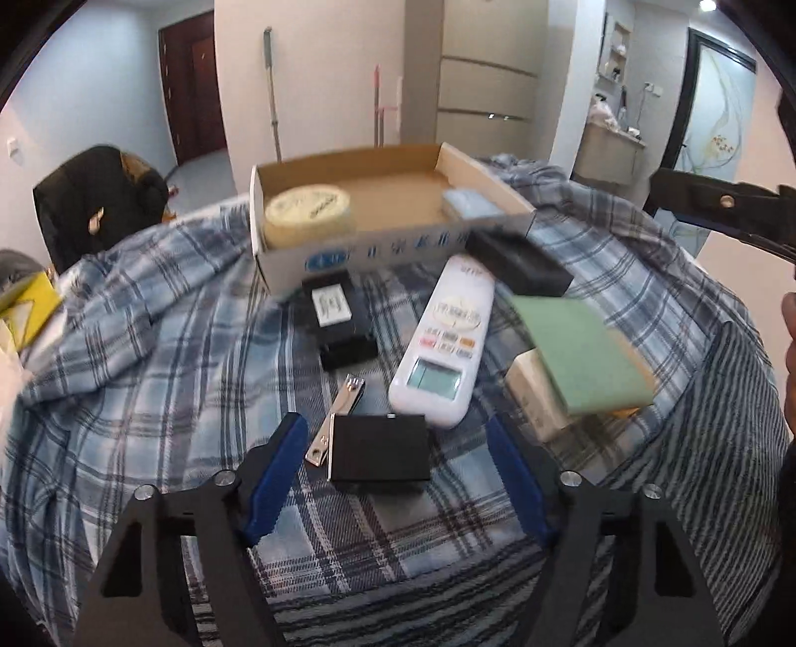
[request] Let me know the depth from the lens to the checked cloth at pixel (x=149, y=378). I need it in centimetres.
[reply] 15.6
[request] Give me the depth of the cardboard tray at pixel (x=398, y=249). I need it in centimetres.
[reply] 22.0
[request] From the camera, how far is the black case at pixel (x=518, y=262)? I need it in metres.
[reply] 0.199
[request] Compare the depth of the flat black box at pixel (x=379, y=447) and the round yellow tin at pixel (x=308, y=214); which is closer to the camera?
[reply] flat black box
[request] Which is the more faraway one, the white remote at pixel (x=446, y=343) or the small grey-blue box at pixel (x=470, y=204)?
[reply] small grey-blue box
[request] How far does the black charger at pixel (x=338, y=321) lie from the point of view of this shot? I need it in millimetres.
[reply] 176
